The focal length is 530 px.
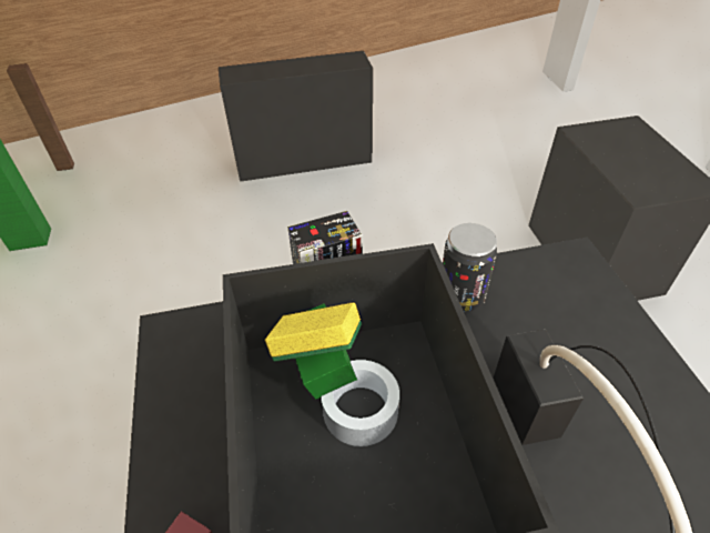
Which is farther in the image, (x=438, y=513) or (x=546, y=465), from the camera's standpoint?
(x=546, y=465)

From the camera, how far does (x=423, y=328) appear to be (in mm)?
865

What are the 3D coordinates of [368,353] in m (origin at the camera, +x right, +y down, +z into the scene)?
(0.022, 0.137, 0.832)

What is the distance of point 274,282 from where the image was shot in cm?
74.4

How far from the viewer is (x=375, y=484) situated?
0.690 meters

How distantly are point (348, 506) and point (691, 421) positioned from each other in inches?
19.53

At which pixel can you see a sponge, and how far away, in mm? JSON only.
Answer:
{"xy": [314, 332], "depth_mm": 640}

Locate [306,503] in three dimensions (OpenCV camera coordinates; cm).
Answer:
(-6.1, 30.1, 67.5)

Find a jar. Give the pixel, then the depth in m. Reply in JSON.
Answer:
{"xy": [469, 262], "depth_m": 0.808}

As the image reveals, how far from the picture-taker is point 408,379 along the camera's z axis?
799 mm

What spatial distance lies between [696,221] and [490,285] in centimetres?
109.0

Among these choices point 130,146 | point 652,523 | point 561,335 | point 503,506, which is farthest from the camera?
point 130,146

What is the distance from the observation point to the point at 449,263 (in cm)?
83.1

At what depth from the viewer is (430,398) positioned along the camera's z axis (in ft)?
2.547

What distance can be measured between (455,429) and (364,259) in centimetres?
26.9

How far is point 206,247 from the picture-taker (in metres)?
2.119

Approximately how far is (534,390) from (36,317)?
1822mm

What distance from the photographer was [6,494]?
1.449 m

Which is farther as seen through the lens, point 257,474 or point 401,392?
point 401,392
